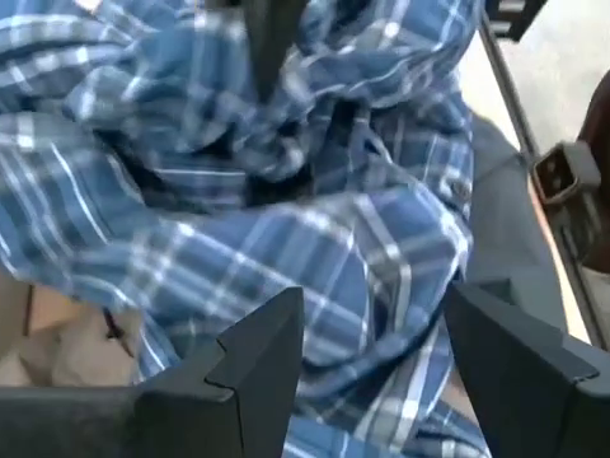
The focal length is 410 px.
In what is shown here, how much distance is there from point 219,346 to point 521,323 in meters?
0.057

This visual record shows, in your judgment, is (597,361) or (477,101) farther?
(477,101)

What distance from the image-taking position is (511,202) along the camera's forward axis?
0.288 meters

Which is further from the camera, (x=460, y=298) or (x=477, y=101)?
(x=477, y=101)

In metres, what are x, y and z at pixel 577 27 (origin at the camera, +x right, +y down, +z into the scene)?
(1.084, -0.803, 1.544)

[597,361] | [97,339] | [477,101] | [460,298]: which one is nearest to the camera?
[597,361]

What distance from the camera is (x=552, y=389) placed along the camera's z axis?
0.059 meters

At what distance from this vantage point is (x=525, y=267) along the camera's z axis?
265 millimetres

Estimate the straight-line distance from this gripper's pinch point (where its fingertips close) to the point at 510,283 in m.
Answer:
0.192

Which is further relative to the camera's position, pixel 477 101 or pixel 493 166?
pixel 477 101

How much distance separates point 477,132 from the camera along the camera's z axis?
32.1cm

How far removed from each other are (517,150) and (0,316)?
0.373 m

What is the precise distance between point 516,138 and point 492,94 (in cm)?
5.9

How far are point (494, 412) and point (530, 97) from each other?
1.564 metres

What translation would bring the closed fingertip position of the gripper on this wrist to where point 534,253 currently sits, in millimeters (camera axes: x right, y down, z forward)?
(138, -3, 162)

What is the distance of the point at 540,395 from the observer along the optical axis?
0.062m

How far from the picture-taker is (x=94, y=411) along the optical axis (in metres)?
0.035

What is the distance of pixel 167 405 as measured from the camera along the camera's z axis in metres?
0.041

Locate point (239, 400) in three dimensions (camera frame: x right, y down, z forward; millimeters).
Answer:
(-9, 25, 60)

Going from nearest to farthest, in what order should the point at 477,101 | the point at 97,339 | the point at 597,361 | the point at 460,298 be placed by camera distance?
the point at 597,361
the point at 460,298
the point at 97,339
the point at 477,101

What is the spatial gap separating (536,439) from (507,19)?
804 millimetres

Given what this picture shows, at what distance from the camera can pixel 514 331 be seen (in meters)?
0.072

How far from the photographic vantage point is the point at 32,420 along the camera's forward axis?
0.118 feet

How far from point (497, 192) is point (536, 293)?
77 mm

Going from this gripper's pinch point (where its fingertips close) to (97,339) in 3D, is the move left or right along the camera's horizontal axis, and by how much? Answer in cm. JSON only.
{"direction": "left", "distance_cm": 13.1}

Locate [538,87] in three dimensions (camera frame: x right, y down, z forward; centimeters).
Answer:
(82.4, -50.2, 138.6)

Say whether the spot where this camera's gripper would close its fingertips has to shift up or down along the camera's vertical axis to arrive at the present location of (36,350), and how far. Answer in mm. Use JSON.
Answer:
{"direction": "down", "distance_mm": 47}
